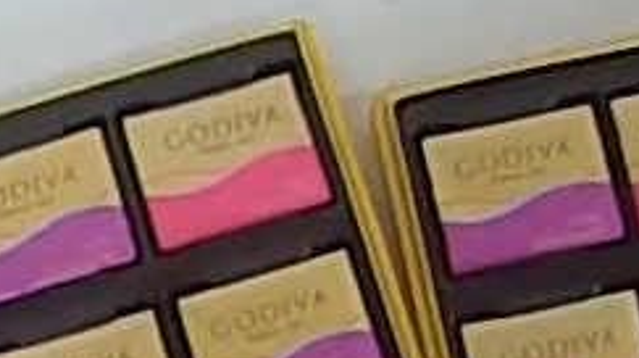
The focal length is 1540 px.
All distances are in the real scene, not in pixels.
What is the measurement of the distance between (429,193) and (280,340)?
1.80 inches

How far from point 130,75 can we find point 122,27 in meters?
0.035

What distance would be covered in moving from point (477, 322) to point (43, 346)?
0.093 m

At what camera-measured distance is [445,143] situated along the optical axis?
339 millimetres

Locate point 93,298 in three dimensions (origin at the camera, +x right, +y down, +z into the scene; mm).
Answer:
(-48, 26, 332)

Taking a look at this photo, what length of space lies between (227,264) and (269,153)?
0.086 ft

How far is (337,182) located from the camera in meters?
0.337

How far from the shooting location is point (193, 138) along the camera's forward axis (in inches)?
13.40

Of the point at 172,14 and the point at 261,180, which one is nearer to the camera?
the point at 261,180

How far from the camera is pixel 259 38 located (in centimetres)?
34.4

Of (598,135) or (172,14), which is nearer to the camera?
(598,135)

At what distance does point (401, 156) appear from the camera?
33.8 cm

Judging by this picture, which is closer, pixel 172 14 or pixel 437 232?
pixel 437 232

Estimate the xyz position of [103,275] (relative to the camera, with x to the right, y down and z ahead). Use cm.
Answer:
(-4.6, 2.1, 33.3)

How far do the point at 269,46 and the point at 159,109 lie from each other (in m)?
0.028

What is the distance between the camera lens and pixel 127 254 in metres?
0.334

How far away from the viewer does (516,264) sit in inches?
13.03

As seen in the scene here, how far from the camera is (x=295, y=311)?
1.086 feet

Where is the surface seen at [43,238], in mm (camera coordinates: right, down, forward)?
(-59, 13, 335)

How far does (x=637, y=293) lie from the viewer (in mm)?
329
